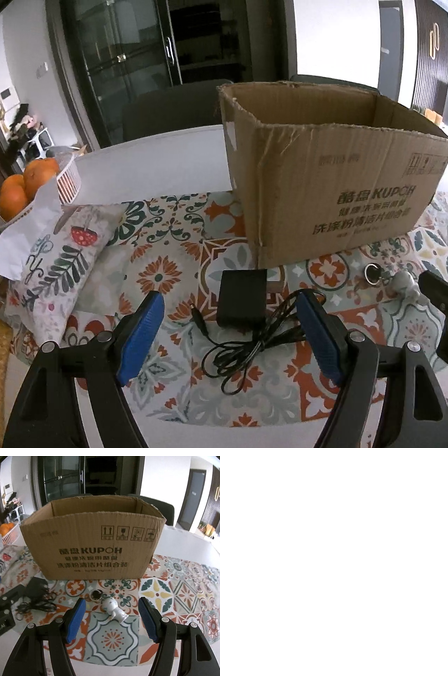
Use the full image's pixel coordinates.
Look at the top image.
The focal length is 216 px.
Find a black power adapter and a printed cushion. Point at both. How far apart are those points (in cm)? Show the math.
Black power adapter: at (241, 298), depth: about 17.7 cm
Printed cushion: at (61, 258), depth: about 19.5 cm
Offset in the image plane: about 20.9 cm
Depth offset = 19.5 - 17.7 = 1.8 cm
Straight-line distance = sqrt(offset in the image plane^2 + depth offset^2) = sqrt(20.9^2 + 1.8^2) = 21.0 cm
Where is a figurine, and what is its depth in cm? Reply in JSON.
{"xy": [406, 283], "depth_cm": 16.1}
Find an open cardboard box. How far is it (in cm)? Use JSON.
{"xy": [337, 182], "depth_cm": 13.9}
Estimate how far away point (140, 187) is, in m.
0.354
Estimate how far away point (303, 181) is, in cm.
13.5
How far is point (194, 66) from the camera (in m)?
2.237
